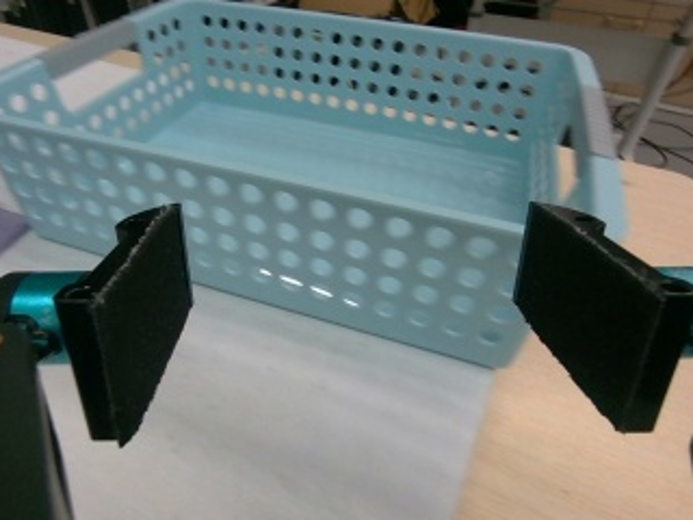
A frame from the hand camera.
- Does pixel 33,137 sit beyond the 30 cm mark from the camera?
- No.
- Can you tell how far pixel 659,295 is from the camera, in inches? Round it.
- Close to 3 in.
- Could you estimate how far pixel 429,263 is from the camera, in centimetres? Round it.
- Close to 18 cm.
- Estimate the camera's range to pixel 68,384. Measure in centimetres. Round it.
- 19 cm from the camera.
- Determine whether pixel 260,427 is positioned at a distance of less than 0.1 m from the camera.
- No.
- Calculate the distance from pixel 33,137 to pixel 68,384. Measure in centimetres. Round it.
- About 11 cm.
